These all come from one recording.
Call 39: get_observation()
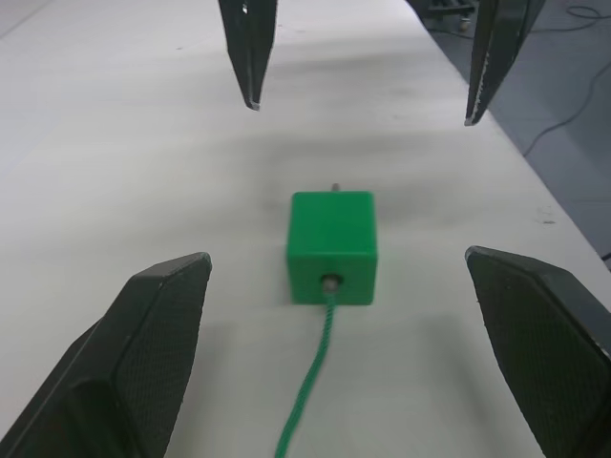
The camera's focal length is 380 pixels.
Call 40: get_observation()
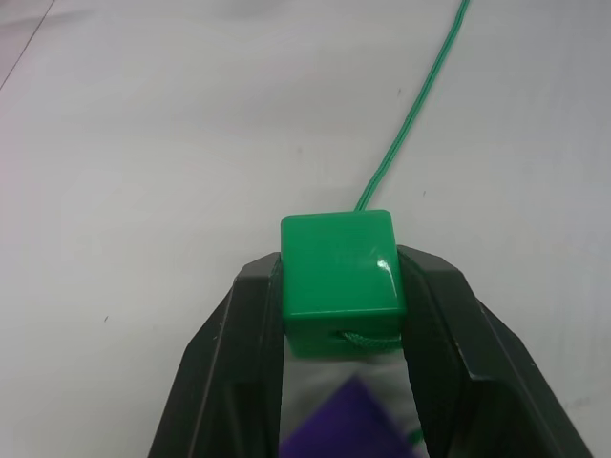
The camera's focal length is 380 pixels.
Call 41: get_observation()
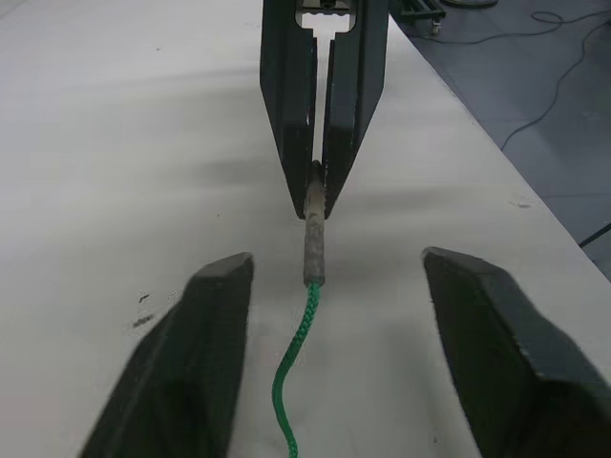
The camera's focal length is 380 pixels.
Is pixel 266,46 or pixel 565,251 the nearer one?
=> Going with pixel 266,46.
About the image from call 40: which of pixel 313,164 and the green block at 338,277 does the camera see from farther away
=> Pixel 313,164 is deeper.
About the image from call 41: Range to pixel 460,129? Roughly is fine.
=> Depth: 8 inches.
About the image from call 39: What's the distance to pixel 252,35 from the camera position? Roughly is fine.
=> About 5 inches.
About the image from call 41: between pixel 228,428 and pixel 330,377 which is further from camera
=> It would be pixel 330,377.
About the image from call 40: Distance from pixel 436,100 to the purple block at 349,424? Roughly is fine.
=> Somewhere around 5 inches.
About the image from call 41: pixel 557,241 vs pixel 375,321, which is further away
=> The more distant is pixel 557,241.
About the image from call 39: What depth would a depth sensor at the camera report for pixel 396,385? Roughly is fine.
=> I'd estimate 4 inches.
